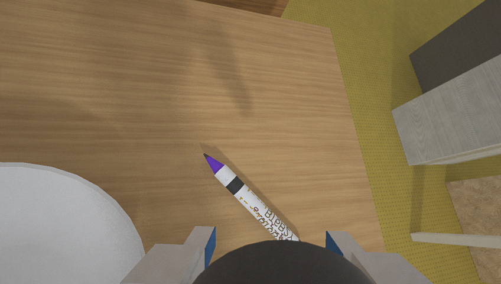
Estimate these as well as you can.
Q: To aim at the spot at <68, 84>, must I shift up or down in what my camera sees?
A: up
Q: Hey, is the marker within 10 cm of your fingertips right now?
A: yep
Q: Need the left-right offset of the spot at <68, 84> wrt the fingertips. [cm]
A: 19 to the left
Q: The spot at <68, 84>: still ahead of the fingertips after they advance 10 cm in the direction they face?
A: nope
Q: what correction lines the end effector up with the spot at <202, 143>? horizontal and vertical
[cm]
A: 7 to the left; 6 up
